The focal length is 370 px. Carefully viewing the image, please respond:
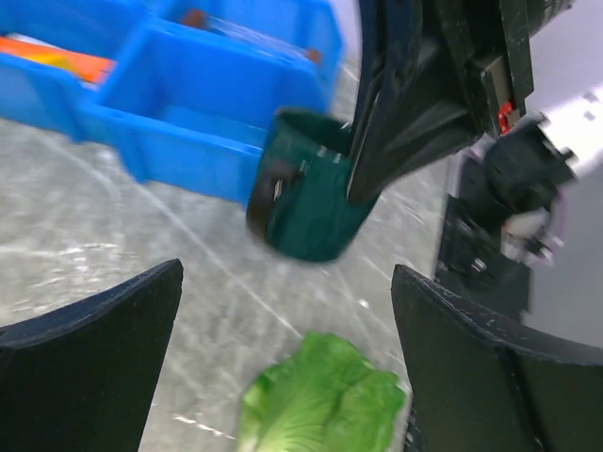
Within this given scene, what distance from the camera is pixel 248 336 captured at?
382 millimetres

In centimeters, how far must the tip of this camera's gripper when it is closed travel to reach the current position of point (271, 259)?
28.1

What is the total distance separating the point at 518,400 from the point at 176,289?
4.69 inches

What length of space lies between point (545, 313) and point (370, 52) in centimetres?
42.4

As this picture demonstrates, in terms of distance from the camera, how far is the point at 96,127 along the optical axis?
1.430 feet

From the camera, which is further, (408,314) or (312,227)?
(312,227)

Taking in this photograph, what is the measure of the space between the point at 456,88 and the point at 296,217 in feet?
0.377

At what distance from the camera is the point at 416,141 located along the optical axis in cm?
20.6

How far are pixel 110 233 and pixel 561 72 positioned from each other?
718 mm

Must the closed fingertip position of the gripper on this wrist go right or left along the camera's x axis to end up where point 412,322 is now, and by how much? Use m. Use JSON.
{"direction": "right", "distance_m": 0.043}

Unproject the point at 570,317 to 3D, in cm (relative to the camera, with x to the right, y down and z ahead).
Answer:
(33.5, 11.1, 45.2)

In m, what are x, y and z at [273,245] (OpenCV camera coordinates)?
(-0.018, 0.011, 0.247)

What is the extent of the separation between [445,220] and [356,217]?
297 millimetres

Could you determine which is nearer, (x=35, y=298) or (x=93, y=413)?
(x=93, y=413)

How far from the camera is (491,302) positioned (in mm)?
444

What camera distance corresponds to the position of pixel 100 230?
41.1 cm

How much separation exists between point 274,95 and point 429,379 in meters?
0.426

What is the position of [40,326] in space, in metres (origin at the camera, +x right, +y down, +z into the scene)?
(-0.059, 0.022, 0.083)

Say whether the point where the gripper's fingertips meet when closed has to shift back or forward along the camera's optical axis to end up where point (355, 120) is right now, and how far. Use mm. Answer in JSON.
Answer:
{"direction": "forward", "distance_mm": 54}

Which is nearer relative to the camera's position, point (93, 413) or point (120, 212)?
point (93, 413)

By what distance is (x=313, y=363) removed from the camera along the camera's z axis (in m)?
0.307

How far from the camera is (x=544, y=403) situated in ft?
0.187

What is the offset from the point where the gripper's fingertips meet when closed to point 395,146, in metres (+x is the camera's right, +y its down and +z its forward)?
(0.059, -0.063, 0.055)

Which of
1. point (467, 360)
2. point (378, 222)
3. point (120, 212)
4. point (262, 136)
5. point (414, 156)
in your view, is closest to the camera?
point (467, 360)

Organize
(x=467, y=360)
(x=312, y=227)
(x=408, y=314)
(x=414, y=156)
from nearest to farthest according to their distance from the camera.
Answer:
(x=467, y=360), (x=408, y=314), (x=414, y=156), (x=312, y=227)

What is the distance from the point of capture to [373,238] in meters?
0.465

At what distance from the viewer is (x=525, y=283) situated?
46.5 cm
